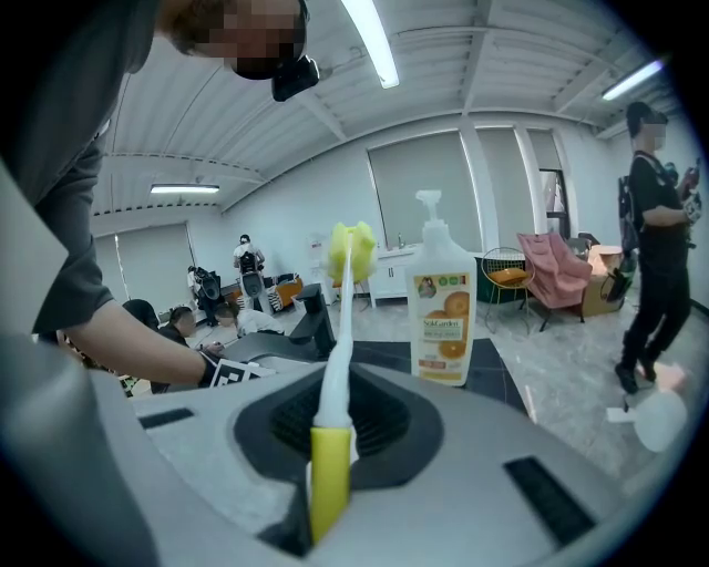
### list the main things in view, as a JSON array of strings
["yellow-handled tool", "white bottle", "pink armchair", "wire chair", "white cabinet", "window blinds", "ceiling lights", "people"]

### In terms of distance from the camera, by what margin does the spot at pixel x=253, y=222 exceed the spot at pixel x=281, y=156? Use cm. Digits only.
102

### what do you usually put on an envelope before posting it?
A stamp

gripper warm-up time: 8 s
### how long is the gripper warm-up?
8 seconds

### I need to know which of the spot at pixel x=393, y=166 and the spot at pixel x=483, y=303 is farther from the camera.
spot at pixel x=393, y=166

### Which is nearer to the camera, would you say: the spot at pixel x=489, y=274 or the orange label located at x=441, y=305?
orange label located at x=441, y=305

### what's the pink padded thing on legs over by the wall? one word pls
Armchair

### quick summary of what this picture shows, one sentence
A fisheye view of a bright room with people in it, with a yellow-handled tool and a white bottle in front of the camera.

